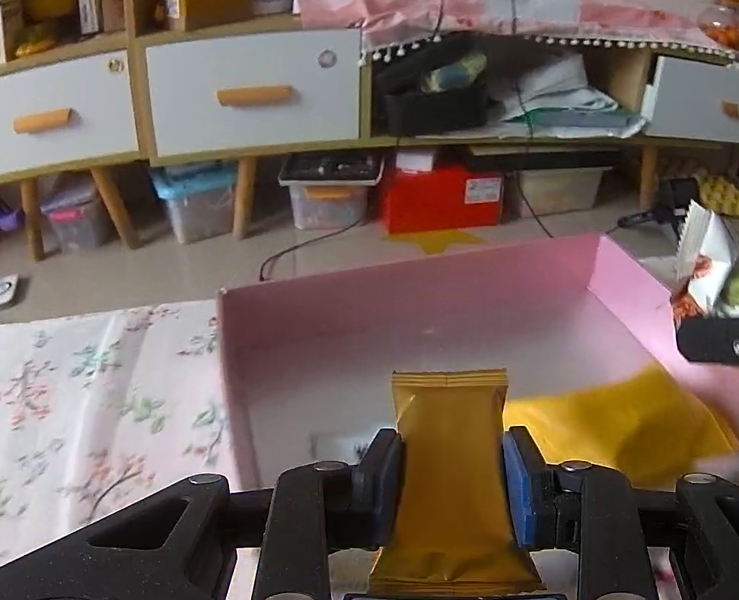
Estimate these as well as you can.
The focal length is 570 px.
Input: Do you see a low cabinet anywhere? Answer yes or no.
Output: Yes.
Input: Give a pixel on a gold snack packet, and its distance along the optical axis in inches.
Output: (451, 464), 4.8 inches
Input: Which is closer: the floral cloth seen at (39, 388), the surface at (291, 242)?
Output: The floral cloth seen at (39, 388).
